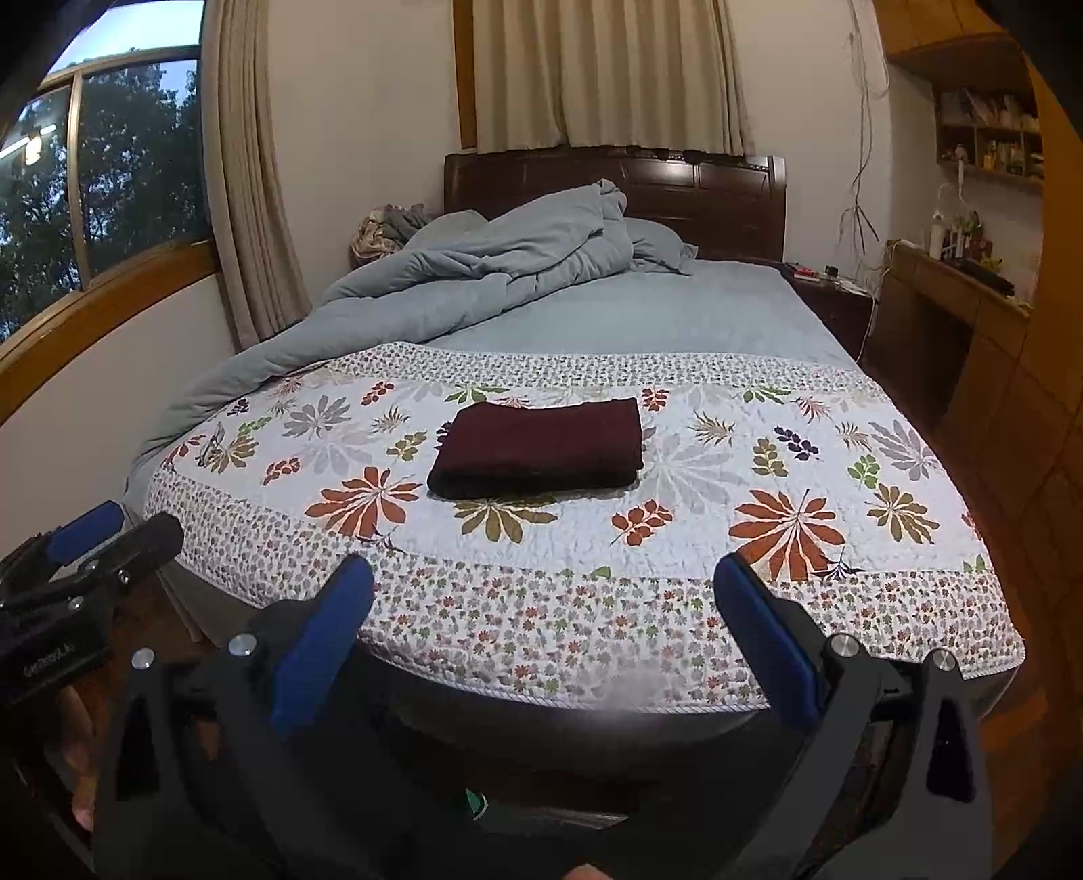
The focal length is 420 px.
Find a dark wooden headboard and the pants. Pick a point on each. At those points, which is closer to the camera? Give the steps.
Dark wooden headboard: pixel (711, 197), depth ~ 164.4 cm
Pants: pixel (539, 451), depth ~ 57.1 cm
Depths: 57.1 < 164.4
Answer: pants
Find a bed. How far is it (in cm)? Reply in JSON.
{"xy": [677, 319], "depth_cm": 112.2}
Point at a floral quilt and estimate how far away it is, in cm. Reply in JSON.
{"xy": [779, 474], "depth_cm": 55.9}
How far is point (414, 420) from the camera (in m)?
0.787
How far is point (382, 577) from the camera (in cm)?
48.0
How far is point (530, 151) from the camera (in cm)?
175.7
